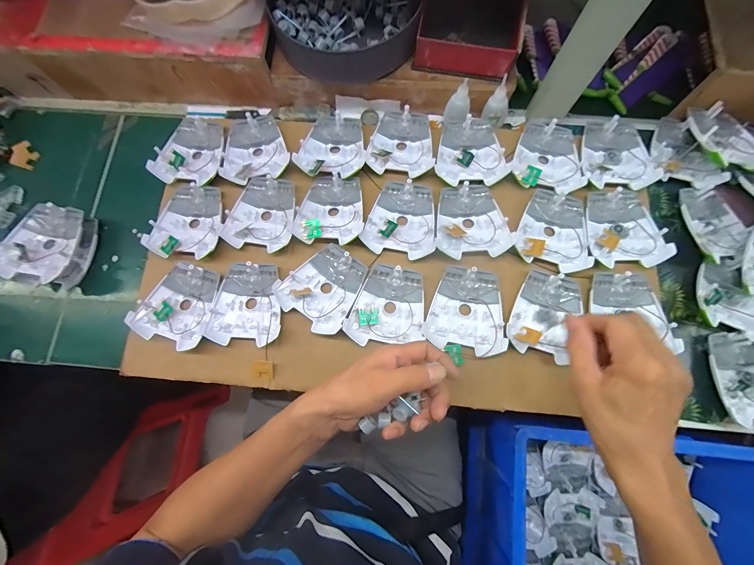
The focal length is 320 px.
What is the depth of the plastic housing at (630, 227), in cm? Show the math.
Edges: (589, 247), (676, 247)
Actual span ≈ 11.7 cm
Span in pixels = 676 − 589 = 87 px
Distance from the camera = focal length × actual span ÷ span in pixels = 320 × 11.7 ÷ 87 = 43.0 cm
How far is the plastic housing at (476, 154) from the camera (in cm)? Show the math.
Edges: (434, 166), (510, 166)
Actual span ≈ 11.0 cm
Span in pixels = 510 − 434 = 76 px
Distance from the camera = focal length × actual span ÷ span in pixels = 320 × 11.0 ÷ 76 = 46.3 cm
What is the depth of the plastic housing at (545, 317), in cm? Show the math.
Edges: (548, 274), (522, 353)
Actual span ≈ 10.7 cm
Span in pixels = √((548 − 522)² + (353 − 274)²) = 83 px
Distance from the camera = focal length × actual span ÷ span in pixels = 320 × 10.7 ÷ 83 = 41.3 cm
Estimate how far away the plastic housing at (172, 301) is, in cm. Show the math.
Edges: (206, 269), (176, 350)
Actual span ≈ 11.6 cm
Span in pixels = √((206 − 176)² + (350 − 269)²) = 86 px
Distance from the camera = focal length × actual span ÷ span in pixels = 320 × 11.6 ÷ 86 = 43.2 cm
